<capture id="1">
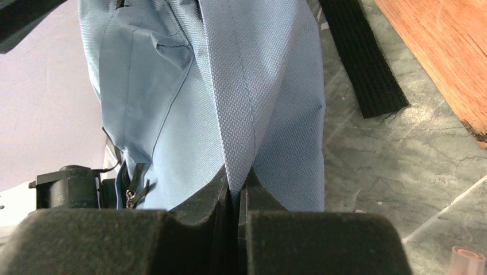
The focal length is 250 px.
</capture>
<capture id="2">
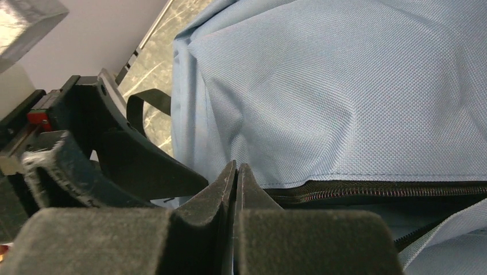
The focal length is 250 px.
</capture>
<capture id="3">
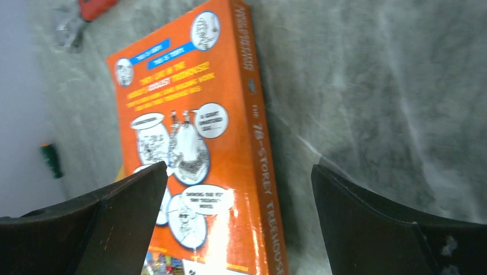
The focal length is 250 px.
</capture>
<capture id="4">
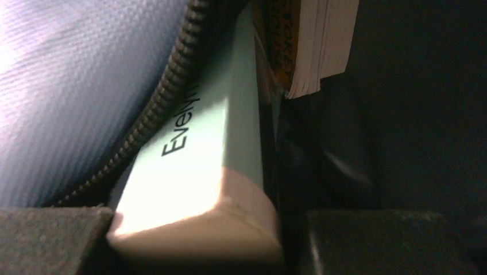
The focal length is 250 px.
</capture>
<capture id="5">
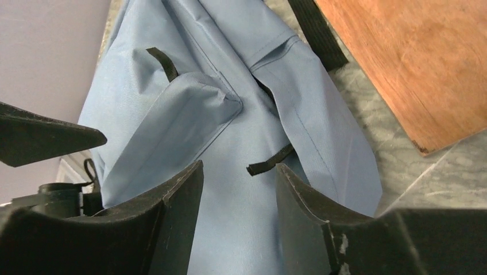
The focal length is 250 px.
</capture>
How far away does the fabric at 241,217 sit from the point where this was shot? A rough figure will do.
21 centimeters
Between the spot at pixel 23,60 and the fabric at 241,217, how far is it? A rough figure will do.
59 centimeters
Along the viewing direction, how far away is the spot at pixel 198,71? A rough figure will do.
23 centimeters
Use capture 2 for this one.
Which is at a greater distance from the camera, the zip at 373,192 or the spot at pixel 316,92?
the spot at pixel 316,92
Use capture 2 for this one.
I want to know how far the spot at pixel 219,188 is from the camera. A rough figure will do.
10 centimeters
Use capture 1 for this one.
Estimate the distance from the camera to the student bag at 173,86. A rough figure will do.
23 centimeters
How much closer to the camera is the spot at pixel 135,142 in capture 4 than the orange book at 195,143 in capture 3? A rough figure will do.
9 centimeters
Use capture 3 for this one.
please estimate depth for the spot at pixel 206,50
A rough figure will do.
15 centimeters
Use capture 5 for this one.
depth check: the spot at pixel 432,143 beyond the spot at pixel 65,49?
no
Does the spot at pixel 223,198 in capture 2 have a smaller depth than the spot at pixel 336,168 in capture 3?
yes
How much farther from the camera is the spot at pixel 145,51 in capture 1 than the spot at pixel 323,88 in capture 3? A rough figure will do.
7 centimeters
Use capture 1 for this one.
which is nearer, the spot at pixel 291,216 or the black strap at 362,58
the spot at pixel 291,216
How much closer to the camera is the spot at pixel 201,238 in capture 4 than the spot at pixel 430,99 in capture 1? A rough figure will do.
9 centimeters
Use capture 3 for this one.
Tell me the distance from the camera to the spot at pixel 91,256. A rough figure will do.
8 centimeters
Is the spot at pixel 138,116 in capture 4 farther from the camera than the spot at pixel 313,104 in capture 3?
no
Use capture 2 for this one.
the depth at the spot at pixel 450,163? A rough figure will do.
13 centimeters
